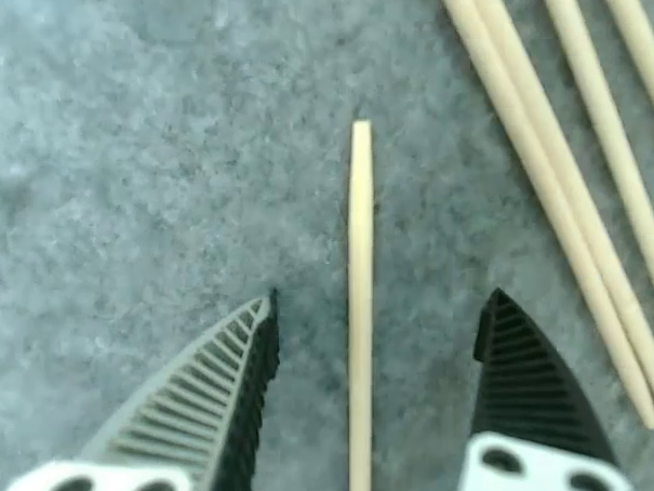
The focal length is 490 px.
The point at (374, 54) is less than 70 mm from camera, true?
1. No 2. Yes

1

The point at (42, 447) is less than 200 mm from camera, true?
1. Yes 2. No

1

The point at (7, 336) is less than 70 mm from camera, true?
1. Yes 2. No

2

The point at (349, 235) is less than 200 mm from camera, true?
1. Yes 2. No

1

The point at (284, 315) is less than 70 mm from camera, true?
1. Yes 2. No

2

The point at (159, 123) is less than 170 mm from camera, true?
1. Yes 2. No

1

